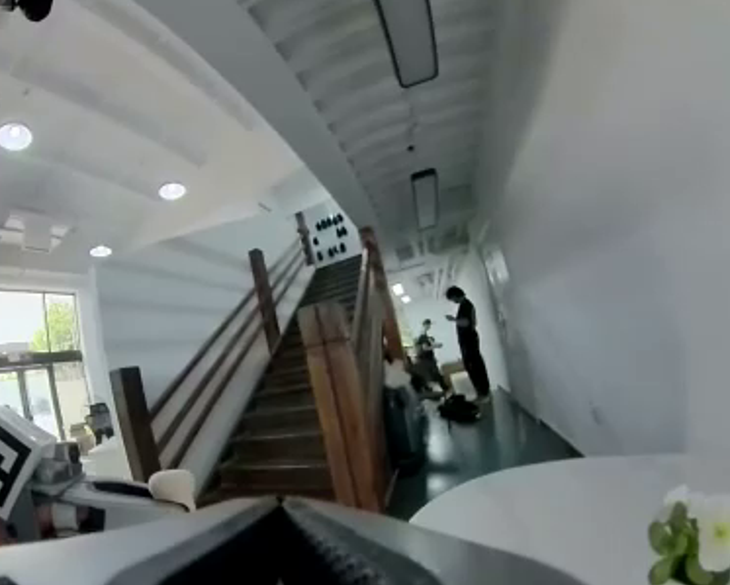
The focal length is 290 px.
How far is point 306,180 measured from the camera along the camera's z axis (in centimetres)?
623.6

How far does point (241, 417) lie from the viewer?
7.435 feet

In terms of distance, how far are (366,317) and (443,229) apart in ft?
9.090

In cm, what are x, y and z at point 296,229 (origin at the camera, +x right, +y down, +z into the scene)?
(-128.4, -124.1, 566.4)

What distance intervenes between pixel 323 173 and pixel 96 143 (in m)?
4.683

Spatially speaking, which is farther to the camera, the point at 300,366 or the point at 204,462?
the point at 300,366

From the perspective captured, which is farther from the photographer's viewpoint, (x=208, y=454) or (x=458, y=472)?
(x=458, y=472)

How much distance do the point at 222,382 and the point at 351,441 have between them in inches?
69.01

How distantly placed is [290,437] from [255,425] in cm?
50.2

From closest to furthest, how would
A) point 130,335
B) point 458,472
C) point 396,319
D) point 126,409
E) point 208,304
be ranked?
point 126,409 < point 130,335 < point 458,472 < point 208,304 < point 396,319

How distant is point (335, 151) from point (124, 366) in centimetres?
208.6

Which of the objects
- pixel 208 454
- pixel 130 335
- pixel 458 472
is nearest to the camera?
pixel 130 335

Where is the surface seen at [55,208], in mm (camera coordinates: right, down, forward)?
(-5877, -2078, 3883)

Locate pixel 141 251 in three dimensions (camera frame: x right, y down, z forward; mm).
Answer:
(-1698, -399, 1900)

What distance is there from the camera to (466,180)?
10.929ft

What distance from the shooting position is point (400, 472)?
2.160 meters

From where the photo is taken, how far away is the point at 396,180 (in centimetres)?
296.8

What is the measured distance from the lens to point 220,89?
13.185 ft

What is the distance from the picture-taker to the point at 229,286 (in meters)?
2.928

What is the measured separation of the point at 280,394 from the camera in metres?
2.482

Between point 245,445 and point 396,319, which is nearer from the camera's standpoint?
point 245,445

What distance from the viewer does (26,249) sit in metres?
3.620

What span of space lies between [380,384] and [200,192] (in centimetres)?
569.5
